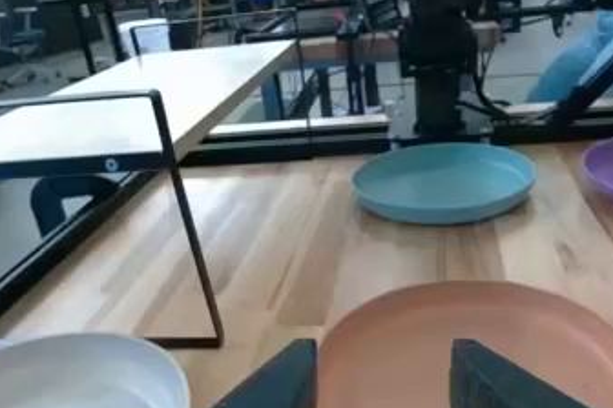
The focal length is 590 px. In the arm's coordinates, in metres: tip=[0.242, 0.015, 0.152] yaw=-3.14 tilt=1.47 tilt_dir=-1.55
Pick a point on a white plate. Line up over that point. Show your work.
White plate: at (55, 407)
Where the gripper would land: below the picture
Offset right in the picture: about -0.211 m
Offset up in the picture: about 0.204 m
Picture right, in the arm's axes = (cos(yaw), sin(yaw)) = (cos(-3.14), sin(-3.14)) = (-1.000, -0.002)
Picture up, in the arm's axes = (-sin(yaw), cos(yaw)) = (0.002, -1.000)
Move = offset right * picture right + offset up * picture up = -0.211 * (-1.000, -0.002) + 0.204 * (0.002, -1.000) = (0.211, -0.204) m
Target = tip + move = (0.242, 0.015) + (0.211, -0.204) = (0.453, -0.189) m
Distance to move = sqrt(0.211^2 + (-0.204)^2) = 0.293 m
Lined up to begin with (within 0.02 m)? 0.293 >= 0.02, so no
